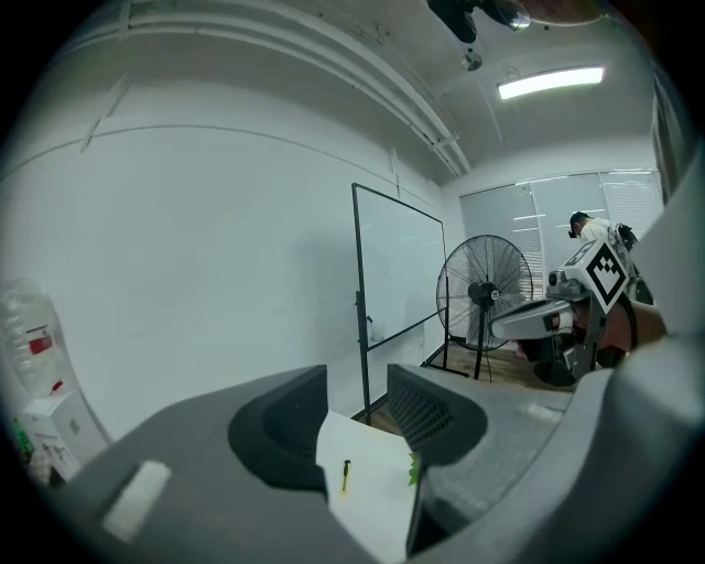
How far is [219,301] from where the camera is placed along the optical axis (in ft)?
2.12

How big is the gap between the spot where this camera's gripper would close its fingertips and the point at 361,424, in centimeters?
50.3

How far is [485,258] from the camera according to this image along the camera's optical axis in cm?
93.5

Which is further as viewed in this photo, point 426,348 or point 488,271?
point 426,348

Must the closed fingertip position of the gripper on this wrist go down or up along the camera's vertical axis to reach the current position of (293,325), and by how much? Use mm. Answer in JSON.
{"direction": "down", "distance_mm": 182}

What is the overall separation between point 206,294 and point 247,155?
77.7 cm

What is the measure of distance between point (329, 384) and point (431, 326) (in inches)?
58.44

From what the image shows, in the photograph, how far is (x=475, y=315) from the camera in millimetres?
999

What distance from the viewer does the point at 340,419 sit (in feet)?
1.50

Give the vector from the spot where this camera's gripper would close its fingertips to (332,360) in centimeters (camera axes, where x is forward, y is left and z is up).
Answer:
(92.7, 16.0, -46.0)

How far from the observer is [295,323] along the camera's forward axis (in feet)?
2.92

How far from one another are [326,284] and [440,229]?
49.60 inches

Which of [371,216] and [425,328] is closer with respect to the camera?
[371,216]

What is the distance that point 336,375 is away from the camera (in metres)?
1.05

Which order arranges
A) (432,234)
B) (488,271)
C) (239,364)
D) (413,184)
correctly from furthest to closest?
(413,184)
(432,234)
(488,271)
(239,364)

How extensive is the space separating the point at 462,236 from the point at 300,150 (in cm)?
239.2

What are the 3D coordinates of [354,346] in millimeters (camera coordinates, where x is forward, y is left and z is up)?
(1159, 6, -457)

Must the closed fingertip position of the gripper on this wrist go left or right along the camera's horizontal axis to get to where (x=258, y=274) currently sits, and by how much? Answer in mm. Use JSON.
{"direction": "left", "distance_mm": 498}

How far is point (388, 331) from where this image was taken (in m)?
0.94

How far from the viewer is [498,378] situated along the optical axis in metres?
1.34

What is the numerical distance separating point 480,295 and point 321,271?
105.6 centimetres

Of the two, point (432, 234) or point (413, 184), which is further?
point (413, 184)

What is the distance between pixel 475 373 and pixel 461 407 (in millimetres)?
1490

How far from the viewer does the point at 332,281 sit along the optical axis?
3.466 ft

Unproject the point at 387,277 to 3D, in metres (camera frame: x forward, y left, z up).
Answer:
(0.947, -0.186, 0.038)

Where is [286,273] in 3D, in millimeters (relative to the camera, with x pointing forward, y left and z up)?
(869, 373, 55)

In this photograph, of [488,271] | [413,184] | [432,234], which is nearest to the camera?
[488,271]
